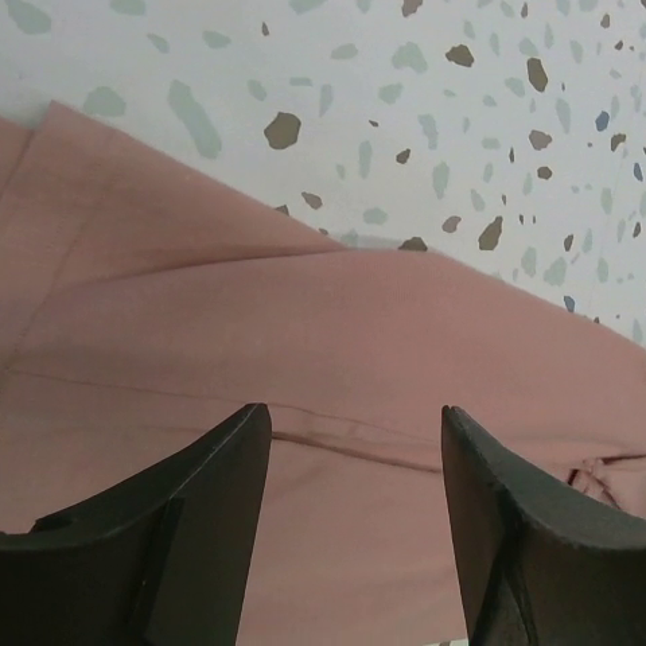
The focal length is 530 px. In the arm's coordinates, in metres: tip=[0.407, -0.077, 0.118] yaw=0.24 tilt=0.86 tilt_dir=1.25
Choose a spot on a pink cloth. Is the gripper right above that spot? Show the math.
Pink cloth: at (127, 299)
Going straight down, the gripper lands at: (241, 354)
Gap right in the image ≈ -0.044 m
Gap up in the image ≈ 0.026 m
Image right, in the arm's axes = (cos(yaw), sin(yaw)) = (cos(0.24), sin(0.24)) = (0.971, 0.238)
Image up, in the arm's axes = (-sin(yaw), cos(yaw)) = (-0.238, 0.971)
Move = gap right × image right + gap up × image up = -0.044 × (0.971, 0.238) + 0.026 × (-0.238, 0.971) = (-0.049, 0.015) m
Target = tip + move = (0.407, -0.077) + (-0.049, 0.015) = (0.358, -0.062) m
Distance to move = √((-0.049)² + 0.015²) = 0.051 m
Lined up (within 0.02 m)? 0.051 ≥ 0.02, so no
